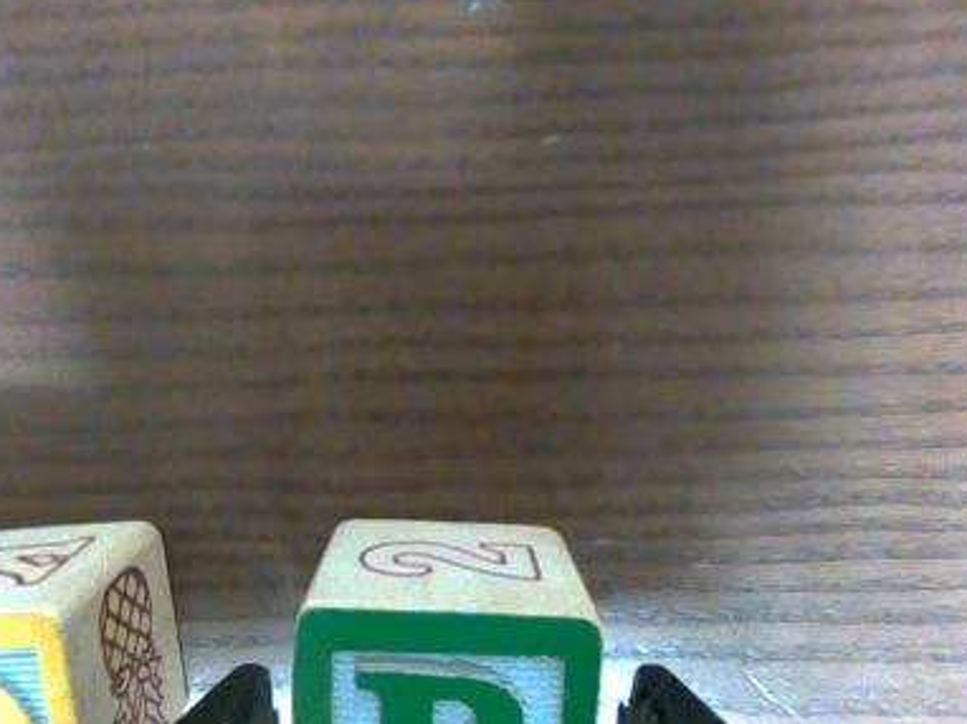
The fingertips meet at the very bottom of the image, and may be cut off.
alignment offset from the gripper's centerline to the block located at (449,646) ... Right: 0.2 cm, up: 1.7 cm
